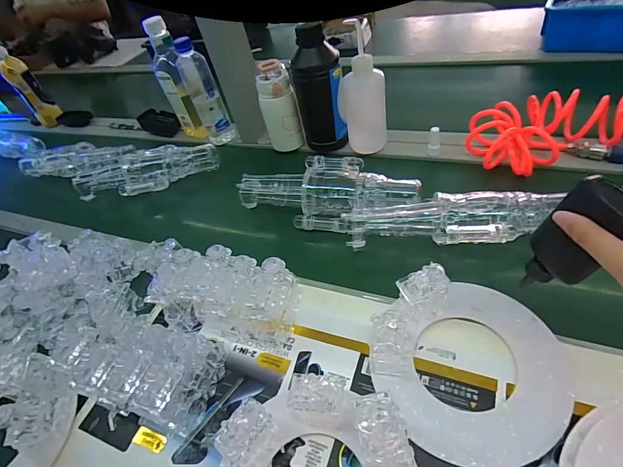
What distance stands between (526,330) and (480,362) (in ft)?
0.204

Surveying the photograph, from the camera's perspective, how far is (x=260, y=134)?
0.765 meters

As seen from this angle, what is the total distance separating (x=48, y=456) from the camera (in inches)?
15.79

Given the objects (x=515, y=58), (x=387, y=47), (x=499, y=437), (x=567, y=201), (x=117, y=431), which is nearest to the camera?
(x=567, y=201)

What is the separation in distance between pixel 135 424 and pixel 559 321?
0.527 meters

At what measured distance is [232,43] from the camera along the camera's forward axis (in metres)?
0.658

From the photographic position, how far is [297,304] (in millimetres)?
479

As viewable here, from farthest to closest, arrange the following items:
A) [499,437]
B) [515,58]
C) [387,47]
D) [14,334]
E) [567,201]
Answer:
[387,47], [515,58], [14,334], [499,437], [567,201]

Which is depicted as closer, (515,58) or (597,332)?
(597,332)

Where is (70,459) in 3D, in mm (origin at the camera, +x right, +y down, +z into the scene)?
(-273, 256, 404)

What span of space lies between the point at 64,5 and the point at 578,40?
6.935 ft

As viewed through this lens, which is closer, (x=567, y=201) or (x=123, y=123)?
(x=567, y=201)

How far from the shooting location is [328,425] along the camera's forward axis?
359mm

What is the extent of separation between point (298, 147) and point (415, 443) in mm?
556

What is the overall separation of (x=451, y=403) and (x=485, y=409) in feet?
0.104

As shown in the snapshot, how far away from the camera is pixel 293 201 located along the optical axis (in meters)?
0.607

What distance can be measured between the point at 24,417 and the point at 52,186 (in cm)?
87.4

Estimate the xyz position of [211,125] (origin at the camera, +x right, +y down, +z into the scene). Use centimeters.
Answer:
(-21.2, -23.1, 75.9)

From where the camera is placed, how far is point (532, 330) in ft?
1.275

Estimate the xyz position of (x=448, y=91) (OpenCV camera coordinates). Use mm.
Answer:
(377, -390, 983)

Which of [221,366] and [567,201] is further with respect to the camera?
[221,366]

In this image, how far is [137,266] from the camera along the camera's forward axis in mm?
550

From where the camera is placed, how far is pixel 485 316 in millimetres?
415
